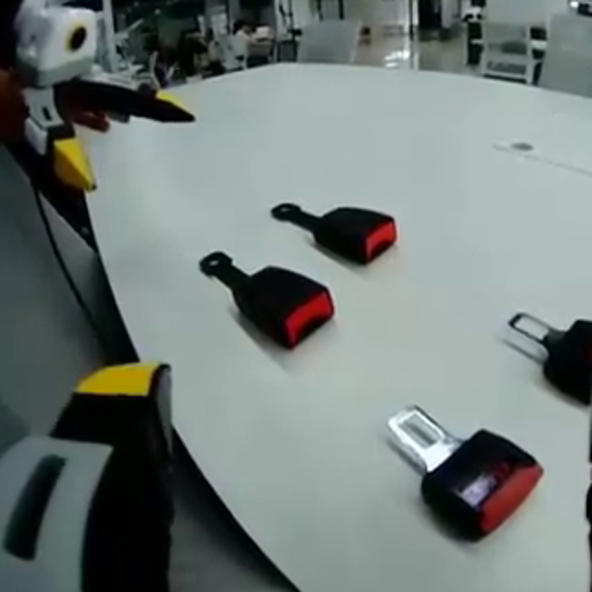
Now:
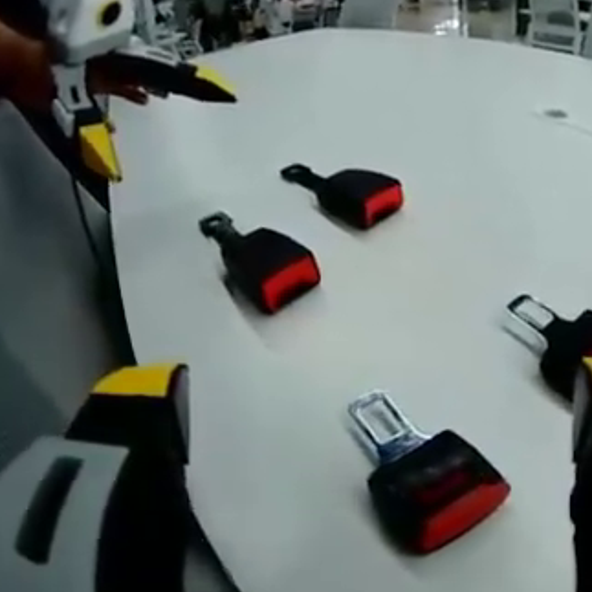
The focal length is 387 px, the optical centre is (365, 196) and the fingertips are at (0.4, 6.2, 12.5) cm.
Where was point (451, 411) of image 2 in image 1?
[475, 416]
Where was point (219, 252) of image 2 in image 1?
[229, 292]
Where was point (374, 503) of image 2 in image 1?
[425, 499]
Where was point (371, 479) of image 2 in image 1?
[420, 479]
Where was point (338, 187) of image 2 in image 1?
[333, 225]
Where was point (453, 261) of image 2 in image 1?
[450, 287]
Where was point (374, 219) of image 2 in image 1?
[373, 253]
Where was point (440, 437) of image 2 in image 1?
[478, 436]
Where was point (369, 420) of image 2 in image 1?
[407, 431]
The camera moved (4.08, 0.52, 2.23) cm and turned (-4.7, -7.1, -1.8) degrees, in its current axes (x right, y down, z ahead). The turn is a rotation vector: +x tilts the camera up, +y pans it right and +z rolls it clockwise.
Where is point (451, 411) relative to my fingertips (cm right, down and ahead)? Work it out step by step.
In image 1: (475, 416)
Lens distortion: too large to triangulate
Depth by eye ≈ 17.8 cm
Right of the camera ≈ 4.6 cm
Down from the camera ≈ 11.4 cm
From the fingertips = (right, down, depth) − fingertips = (4.6, 11.4, 17.8) − (0.4, 6.2, 12.5) = (4.2, 5.2, 5.3) cm
Between the fingers? no
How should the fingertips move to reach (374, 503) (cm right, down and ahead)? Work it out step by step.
In image 1: (425, 499)
Lens distortion: too large to triangulate
Depth by eye ≈ 13.5 cm
Right of the camera ≈ 0.4 cm
Down from the camera ≈ 14.0 cm
From the fingertips = (right, down, depth) − fingertips = (0.4, 14.0, 13.5) − (0.4, 6.2, 12.5) = (0.0, 7.8, 1.0) cm
Between the fingers? no
